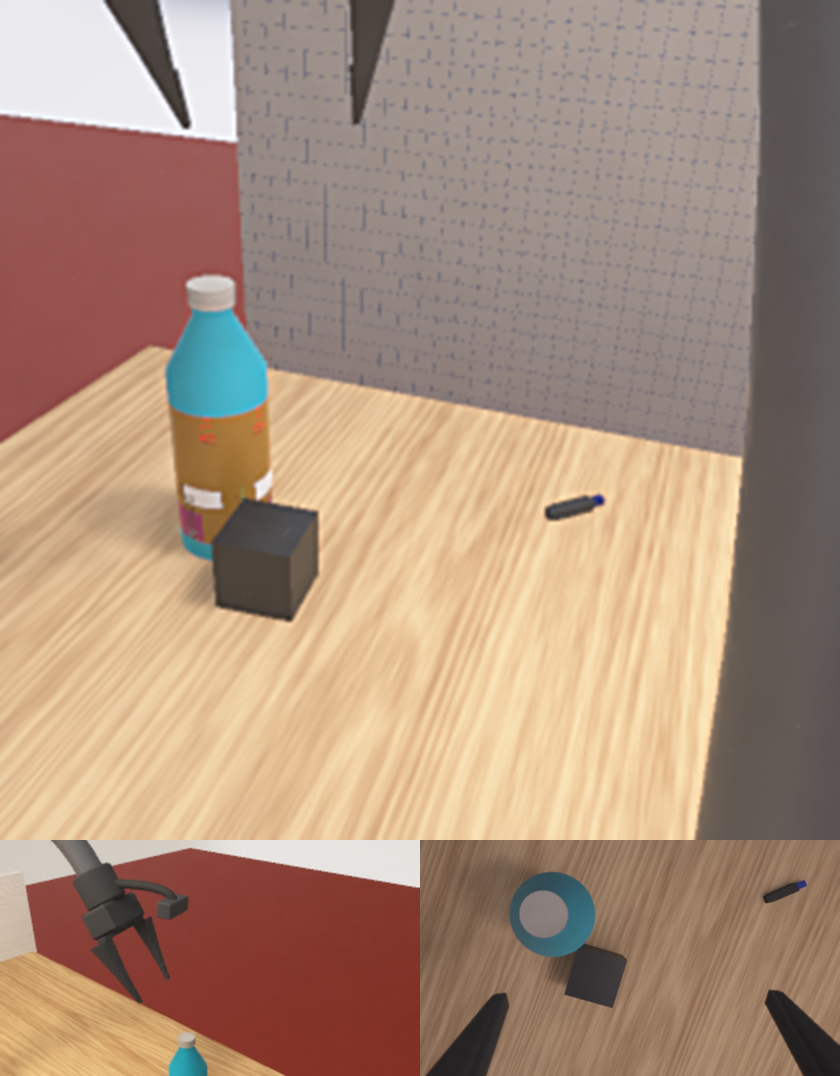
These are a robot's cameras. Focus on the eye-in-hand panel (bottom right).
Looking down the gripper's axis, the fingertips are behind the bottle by 4.2 in.
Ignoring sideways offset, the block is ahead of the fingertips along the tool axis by 7.9 in.
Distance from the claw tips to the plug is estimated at 14.7 in.
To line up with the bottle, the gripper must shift left.
